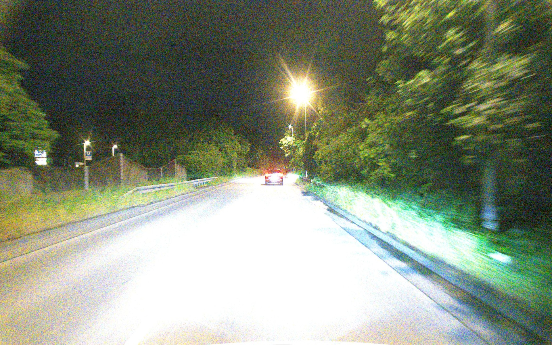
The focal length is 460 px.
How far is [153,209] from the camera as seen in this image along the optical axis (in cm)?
1838

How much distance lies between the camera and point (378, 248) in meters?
9.30

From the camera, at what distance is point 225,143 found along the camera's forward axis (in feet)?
192

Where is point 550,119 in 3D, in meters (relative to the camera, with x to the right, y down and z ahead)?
(2.84, -0.50, 4.88)

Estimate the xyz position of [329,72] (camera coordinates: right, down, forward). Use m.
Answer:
(3.91, -7.43, 37.29)

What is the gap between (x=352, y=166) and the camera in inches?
714

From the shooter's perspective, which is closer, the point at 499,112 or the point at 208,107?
the point at 499,112

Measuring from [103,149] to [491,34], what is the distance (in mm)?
77436

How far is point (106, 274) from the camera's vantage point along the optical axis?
22.9ft

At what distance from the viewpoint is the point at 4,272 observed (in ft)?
23.3

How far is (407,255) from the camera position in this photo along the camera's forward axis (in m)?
8.48

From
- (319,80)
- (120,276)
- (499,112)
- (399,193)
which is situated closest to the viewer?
(499,112)

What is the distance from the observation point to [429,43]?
8.45 metres

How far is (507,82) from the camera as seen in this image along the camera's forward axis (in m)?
5.86

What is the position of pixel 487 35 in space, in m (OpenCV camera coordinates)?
(3.04, -1.89, 6.83)

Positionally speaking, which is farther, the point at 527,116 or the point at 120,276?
the point at 120,276

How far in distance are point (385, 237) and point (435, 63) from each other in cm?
421

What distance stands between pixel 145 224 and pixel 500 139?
1052 centimetres

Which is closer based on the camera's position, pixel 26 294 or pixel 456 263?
pixel 26 294

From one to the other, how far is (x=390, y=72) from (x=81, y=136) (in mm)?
61477

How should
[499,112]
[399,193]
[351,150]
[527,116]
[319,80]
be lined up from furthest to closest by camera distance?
[319,80] > [351,150] > [399,193] > [499,112] > [527,116]

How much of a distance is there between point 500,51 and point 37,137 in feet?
37.8

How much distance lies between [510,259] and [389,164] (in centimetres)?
796
